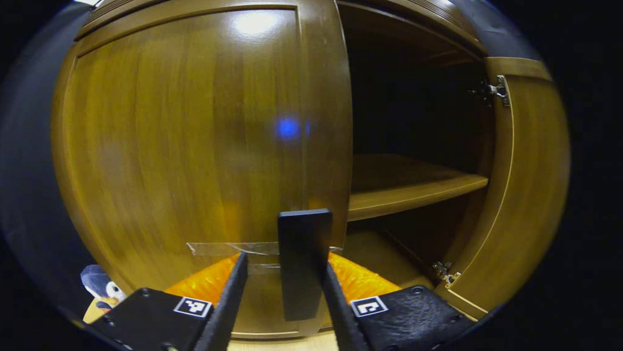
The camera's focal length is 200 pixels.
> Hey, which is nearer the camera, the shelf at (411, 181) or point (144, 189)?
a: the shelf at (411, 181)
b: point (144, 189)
b
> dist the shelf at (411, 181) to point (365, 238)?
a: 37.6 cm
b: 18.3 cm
a
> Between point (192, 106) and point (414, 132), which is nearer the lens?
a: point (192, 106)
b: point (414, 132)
a
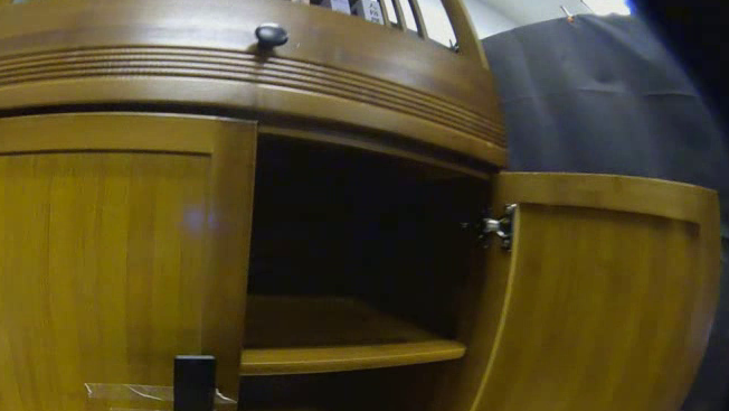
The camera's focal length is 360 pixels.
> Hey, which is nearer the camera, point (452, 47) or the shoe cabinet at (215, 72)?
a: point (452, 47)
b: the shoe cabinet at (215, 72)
b
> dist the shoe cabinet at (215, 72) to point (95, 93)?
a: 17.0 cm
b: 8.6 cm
b
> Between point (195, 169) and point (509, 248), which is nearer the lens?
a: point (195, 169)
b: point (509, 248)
a
